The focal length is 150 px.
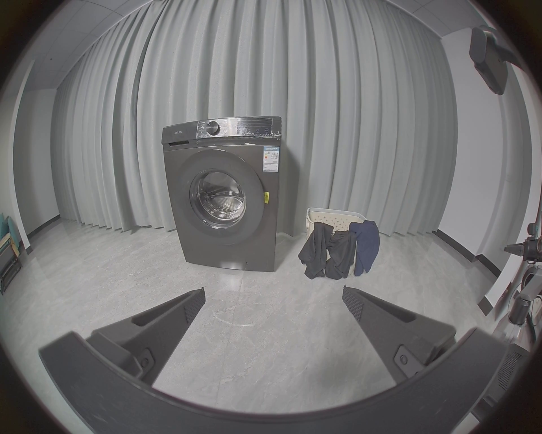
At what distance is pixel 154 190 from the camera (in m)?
1.171

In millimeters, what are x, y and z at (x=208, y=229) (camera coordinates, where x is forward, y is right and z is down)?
(741, -329, 67)

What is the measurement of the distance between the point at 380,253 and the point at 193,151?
59.03 inches

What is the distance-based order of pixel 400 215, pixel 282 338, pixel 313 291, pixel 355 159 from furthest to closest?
pixel 400 215 > pixel 355 159 > pixel 313 291 > pixel 282 338

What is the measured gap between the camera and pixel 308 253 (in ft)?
2.523

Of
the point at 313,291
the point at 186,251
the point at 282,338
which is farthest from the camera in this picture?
the point at 186,251

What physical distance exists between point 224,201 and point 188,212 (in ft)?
0.681

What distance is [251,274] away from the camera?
0.868 metres

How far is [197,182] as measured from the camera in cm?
68.8

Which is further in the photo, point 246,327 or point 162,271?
point 162,271

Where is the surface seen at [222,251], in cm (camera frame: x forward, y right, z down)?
(81.9, -28.3, 20.1)

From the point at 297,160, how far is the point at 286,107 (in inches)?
16.96

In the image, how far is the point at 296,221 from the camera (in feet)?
3.993

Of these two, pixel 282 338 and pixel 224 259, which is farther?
pixel 224 259

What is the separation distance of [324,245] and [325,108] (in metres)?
0.987

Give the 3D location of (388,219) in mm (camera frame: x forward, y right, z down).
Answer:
(1238, 1187, 34)

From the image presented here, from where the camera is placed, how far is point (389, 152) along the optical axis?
0.979 metres

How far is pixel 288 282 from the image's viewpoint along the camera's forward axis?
816mm

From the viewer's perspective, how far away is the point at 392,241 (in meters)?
1.214

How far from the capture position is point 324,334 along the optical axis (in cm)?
51.8

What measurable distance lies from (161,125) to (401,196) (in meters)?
2.253

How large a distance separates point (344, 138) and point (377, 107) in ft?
1.375

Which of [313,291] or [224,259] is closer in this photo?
[313,291]
